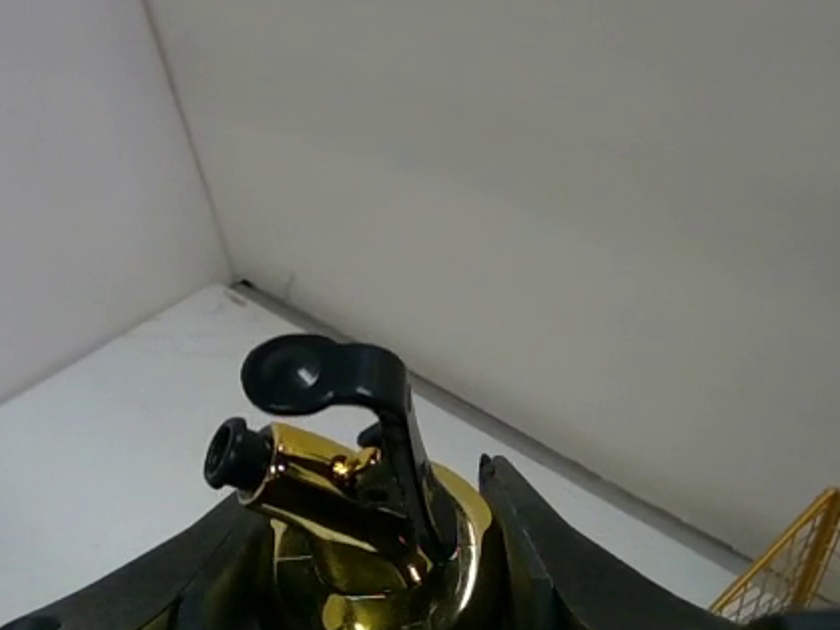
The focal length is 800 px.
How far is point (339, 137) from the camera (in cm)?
67.4
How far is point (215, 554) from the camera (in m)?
0.097
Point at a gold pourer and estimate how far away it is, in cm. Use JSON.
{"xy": [381, 586], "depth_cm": 10.9}
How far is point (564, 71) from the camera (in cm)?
48.9
